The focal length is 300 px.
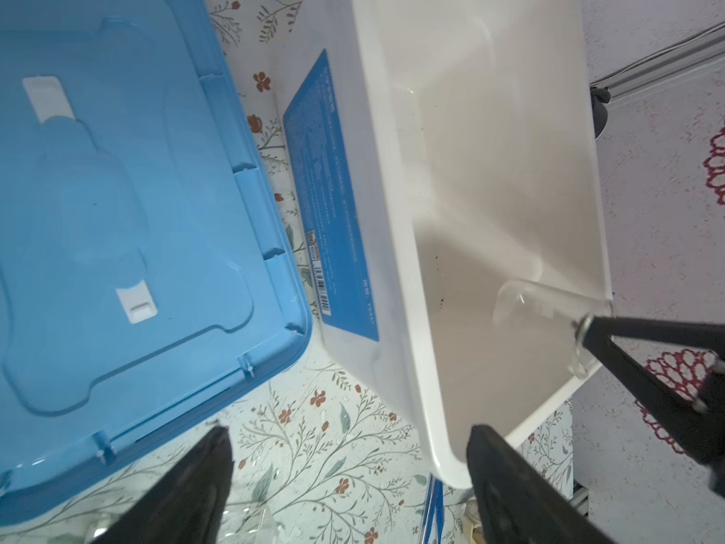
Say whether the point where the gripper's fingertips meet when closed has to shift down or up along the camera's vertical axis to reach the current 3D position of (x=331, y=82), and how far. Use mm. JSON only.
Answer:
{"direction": "up", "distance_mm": 161}

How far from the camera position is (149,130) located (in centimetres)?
22.7

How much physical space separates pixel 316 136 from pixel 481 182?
0.690ft

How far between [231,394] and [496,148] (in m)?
0.34

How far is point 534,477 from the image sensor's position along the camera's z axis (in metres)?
0.07

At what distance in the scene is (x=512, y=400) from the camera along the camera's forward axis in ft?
0.73

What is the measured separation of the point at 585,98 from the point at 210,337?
0.36 m

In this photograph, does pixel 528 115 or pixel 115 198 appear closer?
pixel 115 198

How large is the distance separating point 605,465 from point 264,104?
83.7 centimetres

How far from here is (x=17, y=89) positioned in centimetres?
18.8

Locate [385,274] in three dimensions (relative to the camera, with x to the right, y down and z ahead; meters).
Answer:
(0.013, 0.001, 0.177)

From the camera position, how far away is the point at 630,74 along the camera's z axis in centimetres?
55.4

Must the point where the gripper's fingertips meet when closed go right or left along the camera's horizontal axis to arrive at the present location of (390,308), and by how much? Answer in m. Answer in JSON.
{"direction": "right", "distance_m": 0.020}

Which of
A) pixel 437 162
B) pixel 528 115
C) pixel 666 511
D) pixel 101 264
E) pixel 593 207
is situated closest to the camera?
pixel 101 264

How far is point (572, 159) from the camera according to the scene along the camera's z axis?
27.5cm

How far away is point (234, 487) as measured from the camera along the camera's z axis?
26.5 centimetres

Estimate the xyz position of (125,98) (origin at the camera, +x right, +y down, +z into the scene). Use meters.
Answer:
(-0.176, -0.121, 0.219)

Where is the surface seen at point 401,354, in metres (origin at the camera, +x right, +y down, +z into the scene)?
(0.022, 0.046, 0.181)

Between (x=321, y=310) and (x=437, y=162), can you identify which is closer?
(x=321, y=310)

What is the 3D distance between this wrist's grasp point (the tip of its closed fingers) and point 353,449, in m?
0.27

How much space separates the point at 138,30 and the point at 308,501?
1.347 feet

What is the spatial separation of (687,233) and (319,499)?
68.9 cm

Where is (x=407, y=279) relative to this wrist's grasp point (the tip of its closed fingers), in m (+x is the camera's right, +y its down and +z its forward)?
(0.025, -0.047, 0.054)

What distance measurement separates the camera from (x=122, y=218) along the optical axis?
0.715ft

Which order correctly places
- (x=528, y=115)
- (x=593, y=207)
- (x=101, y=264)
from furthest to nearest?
(x=528, y=115), (x=593, y=207), (x=101, y=264)

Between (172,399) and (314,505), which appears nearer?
(172,399)

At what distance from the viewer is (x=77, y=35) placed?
0.20m
